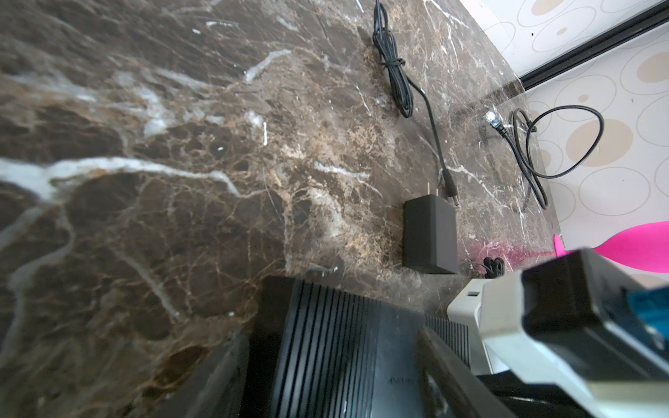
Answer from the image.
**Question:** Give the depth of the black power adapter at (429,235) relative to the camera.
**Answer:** Roughly 160 millimeters

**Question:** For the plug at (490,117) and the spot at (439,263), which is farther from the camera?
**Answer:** The plug at (490,117)

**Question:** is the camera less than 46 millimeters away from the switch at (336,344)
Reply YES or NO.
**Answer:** NO

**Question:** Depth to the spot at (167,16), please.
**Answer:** Roughly 106 millimeters

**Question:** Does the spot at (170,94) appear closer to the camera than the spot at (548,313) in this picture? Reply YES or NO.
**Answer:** NO

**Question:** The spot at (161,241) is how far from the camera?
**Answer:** Roughly 89 millimeters

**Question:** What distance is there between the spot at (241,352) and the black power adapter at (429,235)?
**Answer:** Roughly 128 millimeters

